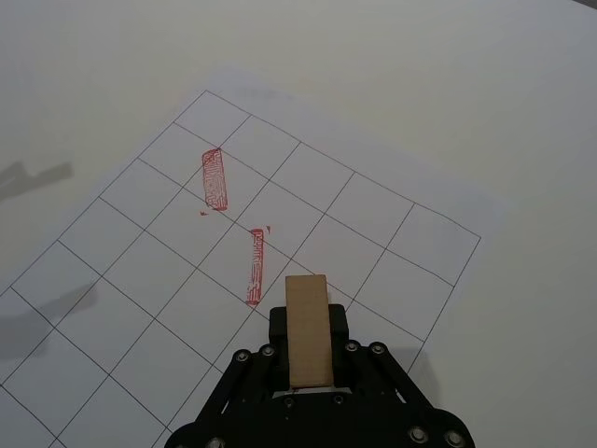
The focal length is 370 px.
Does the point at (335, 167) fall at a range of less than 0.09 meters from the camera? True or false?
false
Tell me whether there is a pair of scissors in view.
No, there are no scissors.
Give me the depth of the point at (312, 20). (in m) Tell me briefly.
Looks like 0.248 meters.
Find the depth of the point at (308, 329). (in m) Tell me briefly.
Roughly 0.150 meters from the viewpoint.
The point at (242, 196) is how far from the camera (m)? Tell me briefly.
Approximately 0.203 meters.
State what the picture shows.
A black gripper holds a tan block above white paper that has a line grid and red marks on it.
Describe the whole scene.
A black gripper at the bottom of the view holds a tan rectangular block over a sheet of white paper with a grid drawn in thin dark lines. Two red elongated marks appear on the grid, along with a few tiny red specks. The paper lies on a pale surface, with soft shadows on the left.
